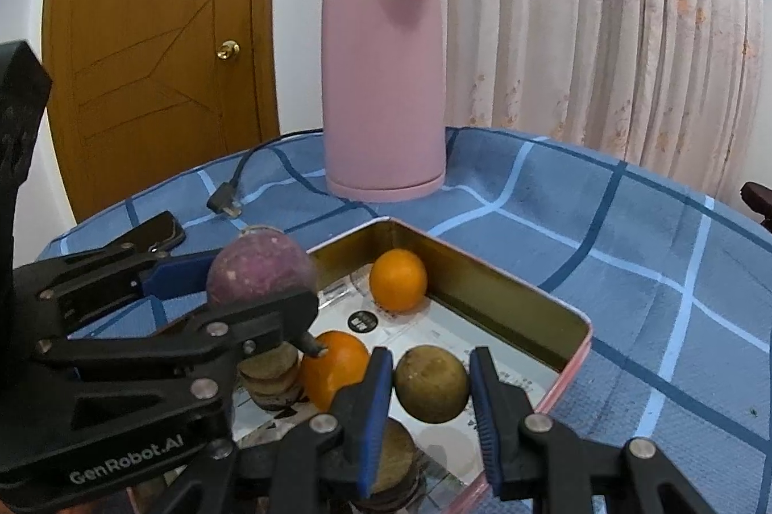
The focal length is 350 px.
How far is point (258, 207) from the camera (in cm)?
32.8
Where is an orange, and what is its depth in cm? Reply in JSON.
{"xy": [398, 280], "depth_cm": 20.0}
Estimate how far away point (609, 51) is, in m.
0.961
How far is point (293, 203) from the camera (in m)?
0.337
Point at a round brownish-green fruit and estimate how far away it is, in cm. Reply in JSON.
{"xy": [430, 377], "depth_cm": 10.6}
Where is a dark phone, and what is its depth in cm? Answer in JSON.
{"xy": [158, 234], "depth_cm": 27.2}
